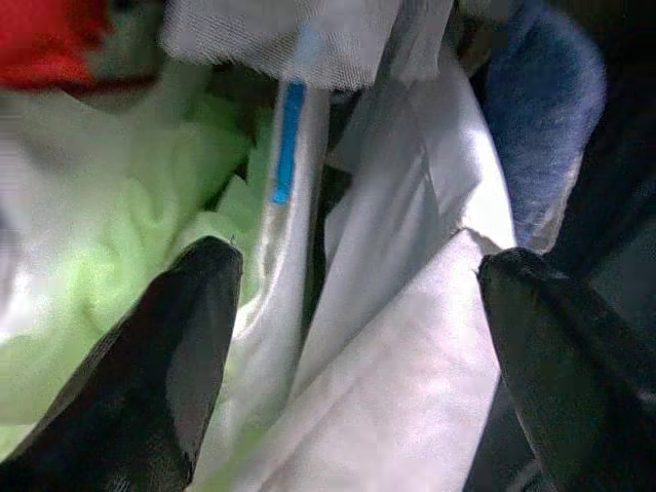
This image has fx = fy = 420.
### Which would the camera see as farther away: the spot at pixel 163,203 or the green garment at pixel 91,297? Format: JSON
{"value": "spot at pixel 163,203"}

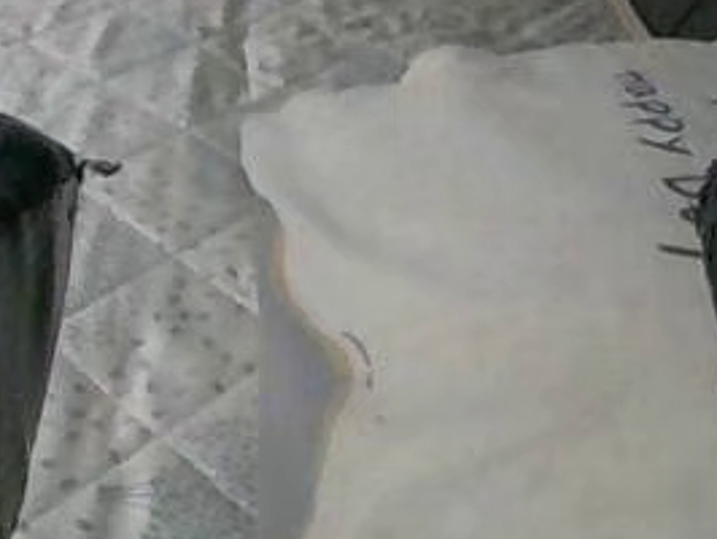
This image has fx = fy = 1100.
### Which would the camera see as farther away: the spot at pixel 295,381 or the spot at pixel 190,508? Format: JSON
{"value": "spot at pixel 190,508"}

